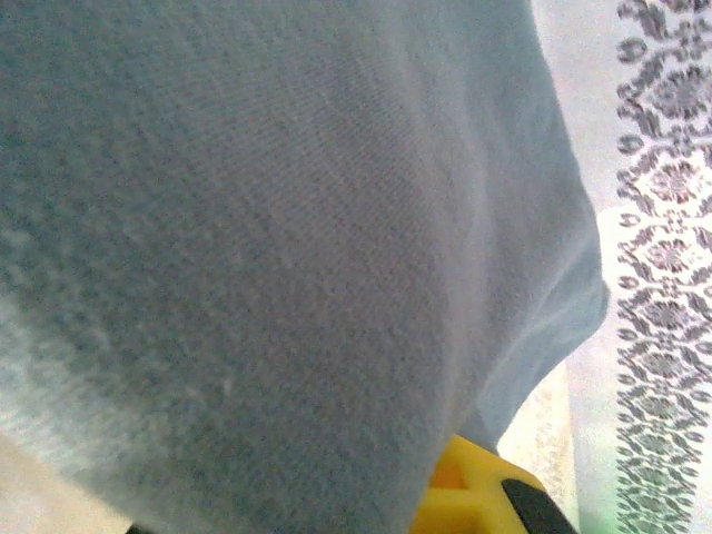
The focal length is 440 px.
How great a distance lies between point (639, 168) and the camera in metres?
0.29

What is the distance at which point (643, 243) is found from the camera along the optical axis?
324 mm

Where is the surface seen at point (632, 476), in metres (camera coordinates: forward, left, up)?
(0.491, -0.322, -0.234)

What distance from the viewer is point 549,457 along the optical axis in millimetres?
394

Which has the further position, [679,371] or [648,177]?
[679,371]

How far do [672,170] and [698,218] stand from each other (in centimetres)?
4.0

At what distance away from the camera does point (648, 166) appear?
291mm

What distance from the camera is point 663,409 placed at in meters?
0.41

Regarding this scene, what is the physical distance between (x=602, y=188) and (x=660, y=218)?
0.04m

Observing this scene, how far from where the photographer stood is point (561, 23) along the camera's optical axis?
0.27 m

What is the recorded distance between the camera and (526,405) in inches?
12.80

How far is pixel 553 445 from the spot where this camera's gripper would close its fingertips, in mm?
381

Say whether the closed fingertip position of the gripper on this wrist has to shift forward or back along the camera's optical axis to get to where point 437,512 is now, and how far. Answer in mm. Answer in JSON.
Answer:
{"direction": "back", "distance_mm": 34}

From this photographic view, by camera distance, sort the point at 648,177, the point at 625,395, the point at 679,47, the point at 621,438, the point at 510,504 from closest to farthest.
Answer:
the point at 510,504, the point at 679,47, the point at 648,177, the point at 625,395, the point at 621,438

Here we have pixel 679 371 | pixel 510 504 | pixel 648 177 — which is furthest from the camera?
pixel 679 371

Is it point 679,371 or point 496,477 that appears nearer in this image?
point 496,477

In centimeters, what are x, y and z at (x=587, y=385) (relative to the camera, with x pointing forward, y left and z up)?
(44.2, -24.4, -11.7)

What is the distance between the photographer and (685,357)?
0.36 metres

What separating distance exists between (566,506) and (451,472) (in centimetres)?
52.3

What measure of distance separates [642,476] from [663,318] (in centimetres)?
24.1

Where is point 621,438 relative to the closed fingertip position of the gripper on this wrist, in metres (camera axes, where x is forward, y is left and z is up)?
(0.371, -0.292, -0.146)

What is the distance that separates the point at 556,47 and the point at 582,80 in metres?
0.03

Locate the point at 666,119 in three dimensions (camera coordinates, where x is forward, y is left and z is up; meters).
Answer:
(0.269, -0.198, 0.094)

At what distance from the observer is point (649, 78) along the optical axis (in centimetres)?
26.2

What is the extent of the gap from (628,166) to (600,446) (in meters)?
0.34

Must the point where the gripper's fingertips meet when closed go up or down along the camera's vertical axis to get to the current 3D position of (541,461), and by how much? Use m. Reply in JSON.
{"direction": "down", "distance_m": 0.131}
